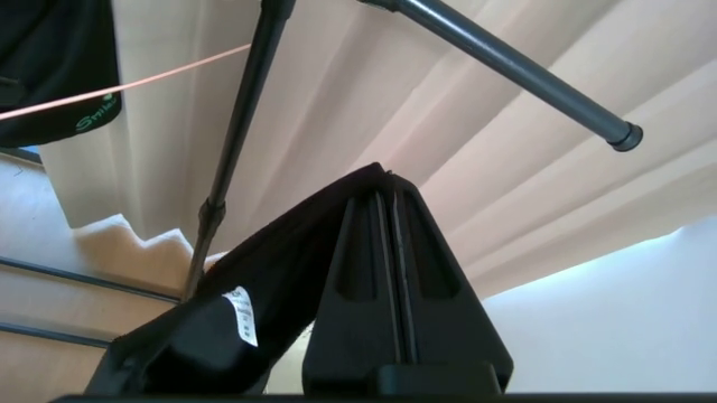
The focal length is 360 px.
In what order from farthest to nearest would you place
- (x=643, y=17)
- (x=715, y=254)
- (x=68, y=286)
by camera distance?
1. (x=68, y=286)
2. (x=715, y=254)
3. (x=643, y=17)

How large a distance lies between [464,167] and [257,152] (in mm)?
455

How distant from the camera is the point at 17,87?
478 mm

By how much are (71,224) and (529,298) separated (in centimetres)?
136.2

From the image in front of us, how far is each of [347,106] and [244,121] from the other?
357mm

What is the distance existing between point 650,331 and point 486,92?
25.41 inches

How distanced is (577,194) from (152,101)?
868mm

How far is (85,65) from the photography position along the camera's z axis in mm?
524

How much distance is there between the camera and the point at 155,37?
57.0 centimetres

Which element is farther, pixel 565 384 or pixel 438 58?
pixel 565 384

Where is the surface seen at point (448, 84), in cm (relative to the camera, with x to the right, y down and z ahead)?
(15.5, -19.2, 59.9)

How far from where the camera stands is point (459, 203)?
0.840 m

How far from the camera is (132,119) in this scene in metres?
0.708

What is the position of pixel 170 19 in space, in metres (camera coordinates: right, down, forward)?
(-0.273, -0.268, 0.534)

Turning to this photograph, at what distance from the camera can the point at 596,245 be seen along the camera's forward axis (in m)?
0.901

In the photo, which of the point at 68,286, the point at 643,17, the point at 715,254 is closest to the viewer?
the point at 643,17

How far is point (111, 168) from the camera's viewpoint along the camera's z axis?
909 millimetres

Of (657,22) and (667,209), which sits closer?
(657,22)

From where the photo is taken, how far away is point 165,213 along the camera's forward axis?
1046 mm

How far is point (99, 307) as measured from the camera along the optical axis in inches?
40.17

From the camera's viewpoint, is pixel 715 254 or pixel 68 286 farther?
pixel 68 286

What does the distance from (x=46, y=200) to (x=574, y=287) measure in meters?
1.516

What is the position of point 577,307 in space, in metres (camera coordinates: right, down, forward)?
(0.568, 0.273, 0.915)
